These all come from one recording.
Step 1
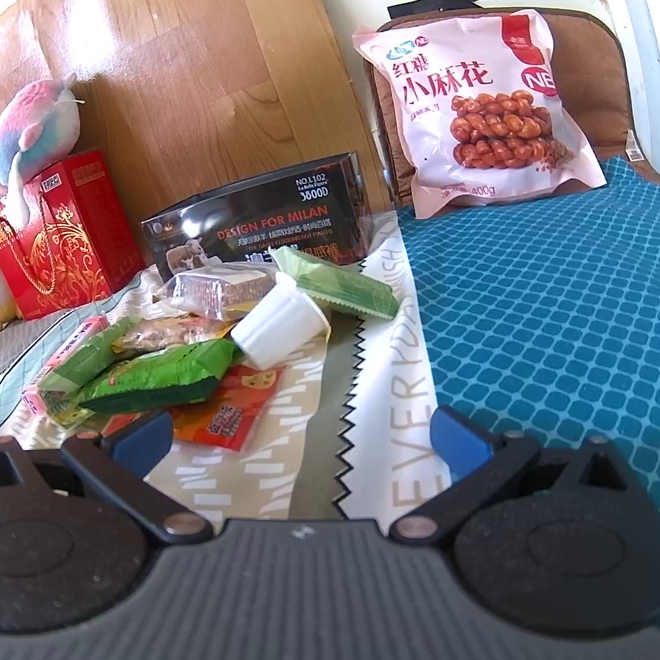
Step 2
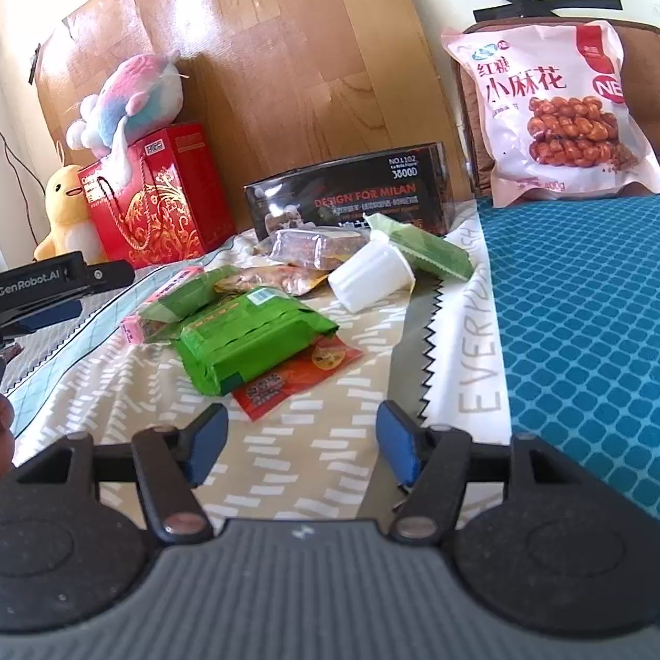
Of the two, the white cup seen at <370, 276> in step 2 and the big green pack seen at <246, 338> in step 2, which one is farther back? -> The white cup is the more distant one.
